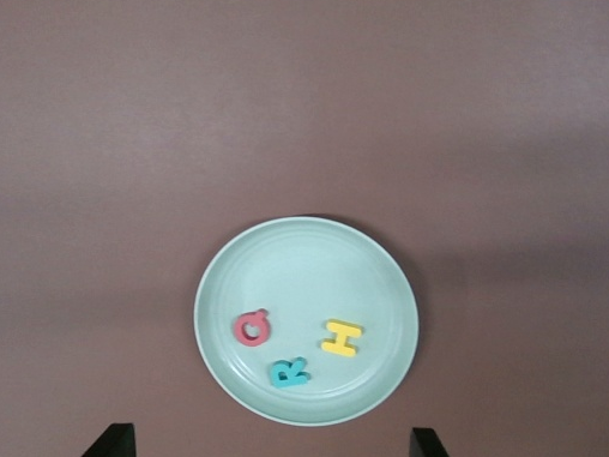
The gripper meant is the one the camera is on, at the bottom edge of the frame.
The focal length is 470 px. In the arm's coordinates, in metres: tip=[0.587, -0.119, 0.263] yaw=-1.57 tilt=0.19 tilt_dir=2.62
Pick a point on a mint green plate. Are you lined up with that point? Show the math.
Mint green plate: at (312, 270)
Where the gripper would land: (319, 271)
Error right in the picture: about -0.006 m
Error up in the picture: about 0.000 m
Picture right, in the arm's axes = (cos(yaw), sin(yaw)) = (cos(-1.57), sin(-1.57)) = (0.001, -1.000)
Picture up, in the arm's axes = (-sin(yaw), cos(yaw)) = (1.000, 0.001)
Move = error right * picture right + error up * picture up = -0.006 * (0.001, -1.000) + 0.000 * (1.000, 0.001) = (0.000, 0.006) m
Goal = tip + move = (0.587, -0.119) + (0.000, 0.006) = (0.587, -0.113) m
Distance to move = sqrt(0.000^2 + 0.006^2) = 0.006 m
Lined up (within 0.02 m)? 0.006 < 0.02, so yes
